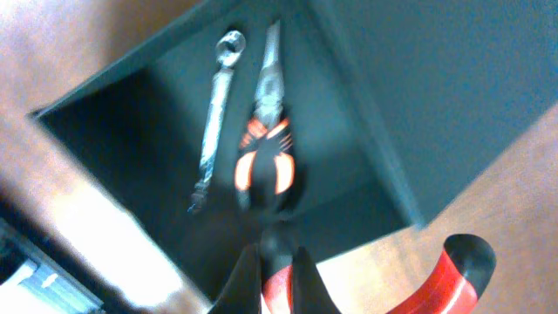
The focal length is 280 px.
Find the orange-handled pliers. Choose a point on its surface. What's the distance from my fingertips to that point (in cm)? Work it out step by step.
Where the fingertips would meet: pixel (275, 260), depth ≈ 9.5 cm
Orange-handled pliers: pixel (264, 170), depth ≈ 27.4 cm
Ahead = object depth − fingertip depth = 27.4 − 9.5 = 17.9 cm
Right of the fingertips ≈ -1.1 cm
Down from the fingertips ≈ -2.1 cm
Total distance = √(ahead² + right² + down²) = √(17.9² + (-1.1)² + (-2.1)²) = 18.1 cm
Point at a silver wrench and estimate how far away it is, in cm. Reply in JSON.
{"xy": [231, 44], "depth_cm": 22.6}
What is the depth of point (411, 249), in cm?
31.6
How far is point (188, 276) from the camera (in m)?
0.23
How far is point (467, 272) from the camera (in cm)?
7.7
